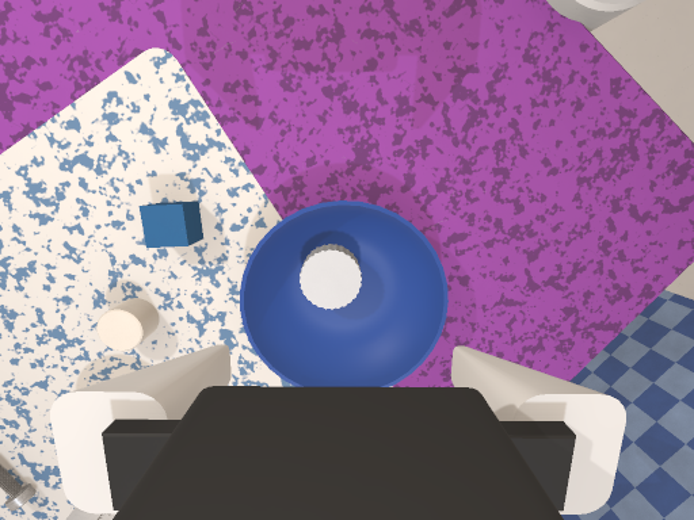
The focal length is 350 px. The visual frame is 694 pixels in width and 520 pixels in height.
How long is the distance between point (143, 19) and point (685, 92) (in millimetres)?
1427

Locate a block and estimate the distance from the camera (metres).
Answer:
[171, 224], 0.240 metres

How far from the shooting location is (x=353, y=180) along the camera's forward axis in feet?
0.868

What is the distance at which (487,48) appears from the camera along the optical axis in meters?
0.246

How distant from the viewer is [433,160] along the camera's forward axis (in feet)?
0.862

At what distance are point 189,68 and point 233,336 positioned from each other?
0.201 m

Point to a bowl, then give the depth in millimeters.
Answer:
(362, 328), 288 millimeters

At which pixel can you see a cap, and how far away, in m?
(331, 276), 0.253 m

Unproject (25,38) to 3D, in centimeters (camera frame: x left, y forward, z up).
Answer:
(21.6, 23.7, 14.9)

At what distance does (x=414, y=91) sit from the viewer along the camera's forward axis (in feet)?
0.825

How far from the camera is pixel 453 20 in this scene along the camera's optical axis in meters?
0.242

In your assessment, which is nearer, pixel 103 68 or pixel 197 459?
pixel 197 459

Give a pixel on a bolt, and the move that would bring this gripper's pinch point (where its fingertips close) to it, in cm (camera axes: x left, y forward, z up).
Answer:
(15, 490), offset (28.5, 16.9, -16.0)

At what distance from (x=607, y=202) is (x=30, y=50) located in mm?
428

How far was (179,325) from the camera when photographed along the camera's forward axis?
28.7 centimetres

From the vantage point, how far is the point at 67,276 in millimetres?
275

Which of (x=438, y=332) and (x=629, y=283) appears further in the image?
(x=629, y=283)

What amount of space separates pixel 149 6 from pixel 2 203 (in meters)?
0.180

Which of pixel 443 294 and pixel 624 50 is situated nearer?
pixel 443 294

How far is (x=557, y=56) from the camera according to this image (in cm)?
24.9

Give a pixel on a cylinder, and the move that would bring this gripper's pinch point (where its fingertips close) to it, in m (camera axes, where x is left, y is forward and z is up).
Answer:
(128, 324), offset (0.157, 0.121, -0.007)

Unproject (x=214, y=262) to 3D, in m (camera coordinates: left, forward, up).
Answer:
(0.103, 0.276, -0.002)
